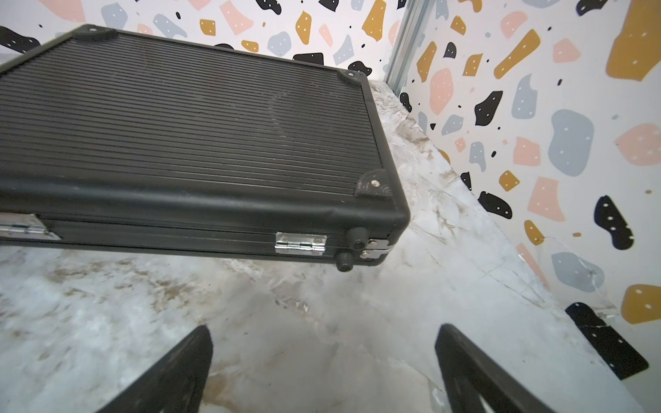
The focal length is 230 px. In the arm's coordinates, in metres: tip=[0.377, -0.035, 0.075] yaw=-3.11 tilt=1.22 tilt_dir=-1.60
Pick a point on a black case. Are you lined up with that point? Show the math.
Black case: at (173, 147)
Where the gripper would land if lowered vertically: (312, 369)
Offset right in the picture ~ -0.099 m
Offset up in the picture ~ 0.095 m
Picture right, in the arm's axes = (cos(yaw), sin(yaw)) = (cos(-3.11), sin(-3.11)) = (-1.000, -0.032)
Picture up, in the arm's axes = (-sin(yaw), cos(yaw)) = (0.032, -1.000)
Move = offset right * picture right + offset up * picture up = -0.099 * (-1.000, -0.032) + 0.095 * (0.032, -1.000) = (0.102, -0.092) m
Target = tip + move = (0.377, -0.035) + (0.102, -0.092) = (0.479, -0.127) m
Distance to move = sqrt(0.102**2 + (-0.092)**2) = 0.137 m
Lined up (within 0.02 m)? 0.137 >= 0.02, so no
